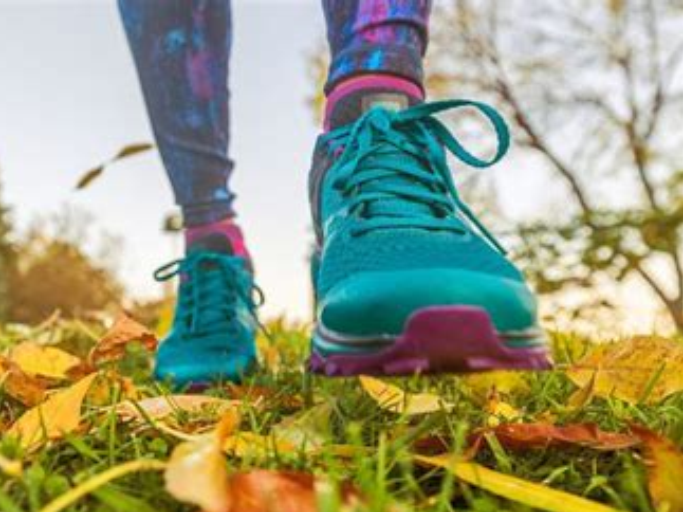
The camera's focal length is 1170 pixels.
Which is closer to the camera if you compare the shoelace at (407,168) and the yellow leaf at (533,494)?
The yellow leaf.

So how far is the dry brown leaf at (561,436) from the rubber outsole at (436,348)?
6.1 centimeters.

